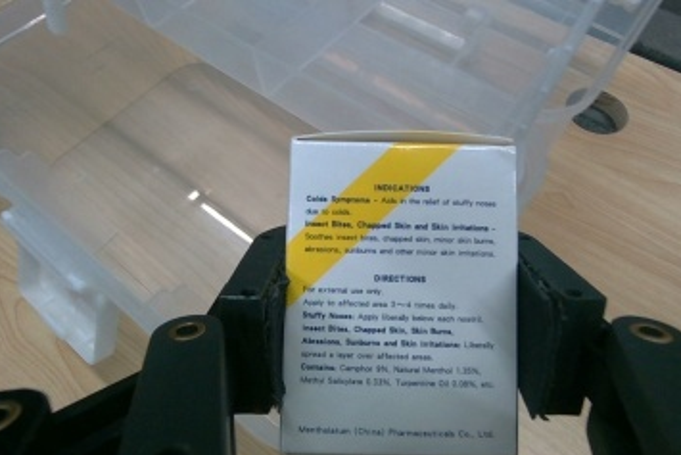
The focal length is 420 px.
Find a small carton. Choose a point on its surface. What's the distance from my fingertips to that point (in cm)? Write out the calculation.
Where the fingertips would meet: pixel (386, 262), depth ≈ 11.2 cm
Small carton: pixel (401, 321), depth ≈ 8.3 cm
Forward = object depth - fingertip depth = 8.3 - 11.2 = -2.9 cm
Right of the fingertips ≈ 0.1 cm
Down from the fingertips ≈ 1.0 cm
Distance = √(forward² + right² + down²) = √((-2.9)² + 0.1² + 1.0²) = 3.1 cm
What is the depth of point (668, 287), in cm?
27.0
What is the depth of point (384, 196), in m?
0.086
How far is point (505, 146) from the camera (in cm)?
8.6
